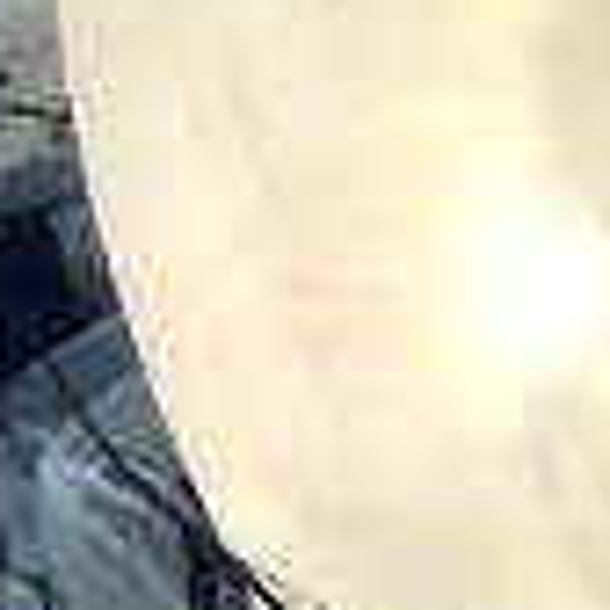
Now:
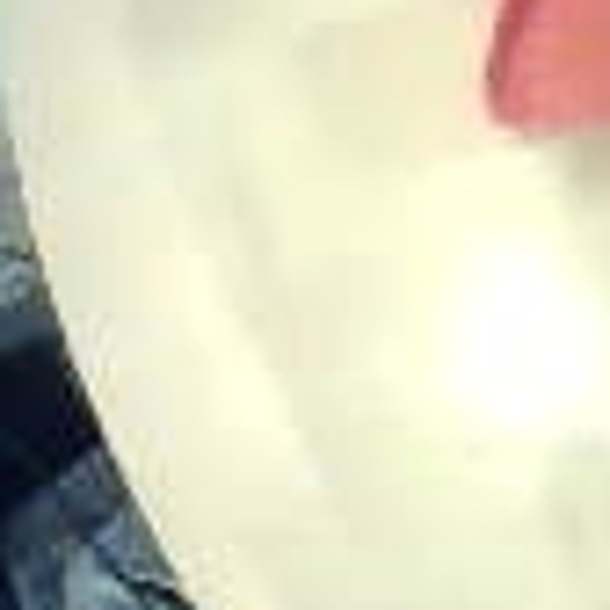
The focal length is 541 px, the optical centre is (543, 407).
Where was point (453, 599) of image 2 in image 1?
[530, 445]
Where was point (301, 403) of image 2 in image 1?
[367, 159]
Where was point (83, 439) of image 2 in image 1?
[78, 319]
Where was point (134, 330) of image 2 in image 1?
[153, 85]
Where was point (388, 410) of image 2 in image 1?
[492, 165]
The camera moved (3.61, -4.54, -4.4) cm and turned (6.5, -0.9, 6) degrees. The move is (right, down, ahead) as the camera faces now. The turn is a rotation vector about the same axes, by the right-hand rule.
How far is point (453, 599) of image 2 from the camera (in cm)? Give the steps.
In image 1: (530, 445)
Lens distortion: too large to triangulate
Depth ~ 20.5 cm
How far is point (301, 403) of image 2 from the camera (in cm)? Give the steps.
In image 1: (367, 159)
Lens distortion: too large to triangulate
Depth ~ 18.8 cm
